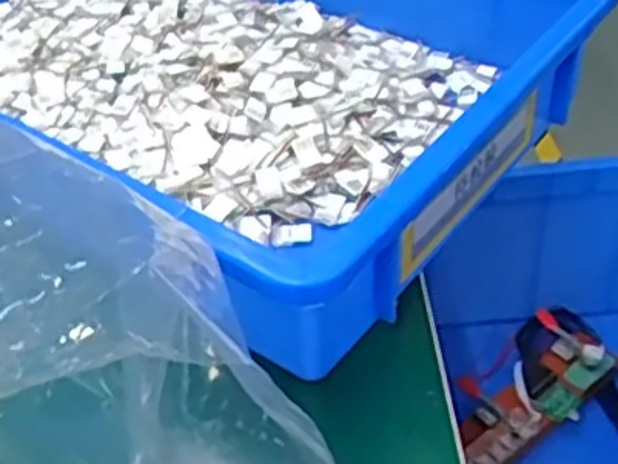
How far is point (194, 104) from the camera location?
48.3cm

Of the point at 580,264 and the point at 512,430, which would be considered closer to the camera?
the point at 512,430

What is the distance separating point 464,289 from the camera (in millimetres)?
1037

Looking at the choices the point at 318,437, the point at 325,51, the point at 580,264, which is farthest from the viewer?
the point at 580,264

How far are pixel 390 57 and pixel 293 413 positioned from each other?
10.19 inches

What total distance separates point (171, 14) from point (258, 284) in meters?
0.34

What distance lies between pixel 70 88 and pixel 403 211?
0.957 ft

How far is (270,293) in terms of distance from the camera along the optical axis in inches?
12.54

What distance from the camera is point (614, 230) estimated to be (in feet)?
3.31

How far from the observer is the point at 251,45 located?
528mm

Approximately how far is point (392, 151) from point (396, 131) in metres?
0.02

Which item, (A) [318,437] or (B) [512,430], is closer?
(A) [318,437]

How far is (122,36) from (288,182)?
0.21 metres

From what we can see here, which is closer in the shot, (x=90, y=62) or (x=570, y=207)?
(x=90, y=62)

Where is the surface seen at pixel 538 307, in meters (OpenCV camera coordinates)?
(0.275, 0.089, 1.059)

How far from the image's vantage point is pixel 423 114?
0.49 metres

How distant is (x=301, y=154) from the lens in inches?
17.87

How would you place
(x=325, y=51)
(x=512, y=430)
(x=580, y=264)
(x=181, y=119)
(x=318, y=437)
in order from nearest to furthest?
(x=318, y=437)
(x=181, y=119)
(x=325, y=51)
(x=512, y=430)
(x=580, y=264)

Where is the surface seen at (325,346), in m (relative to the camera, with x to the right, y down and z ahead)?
(0.007, 0.046, 0.360)

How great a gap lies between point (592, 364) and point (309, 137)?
25.31 inches

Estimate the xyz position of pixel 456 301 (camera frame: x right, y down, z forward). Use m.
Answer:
(0.175, 0.081, 1.043)

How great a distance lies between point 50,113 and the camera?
52.4 centimetres

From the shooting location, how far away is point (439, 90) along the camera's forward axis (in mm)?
516
